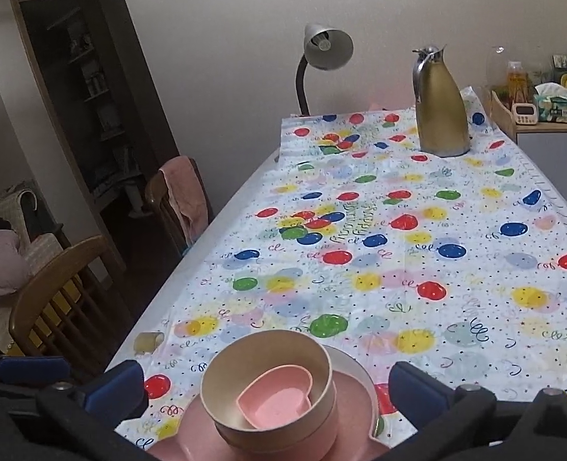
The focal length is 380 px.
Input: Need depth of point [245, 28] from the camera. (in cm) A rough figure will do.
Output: 128 cm
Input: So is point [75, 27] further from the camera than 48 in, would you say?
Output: yes
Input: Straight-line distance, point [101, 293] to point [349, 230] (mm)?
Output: 1876 mm
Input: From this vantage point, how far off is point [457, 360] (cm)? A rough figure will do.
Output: 38 cm
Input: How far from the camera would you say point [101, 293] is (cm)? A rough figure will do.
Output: 208 cm
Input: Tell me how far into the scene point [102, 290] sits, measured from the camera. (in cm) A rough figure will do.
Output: 213 cm
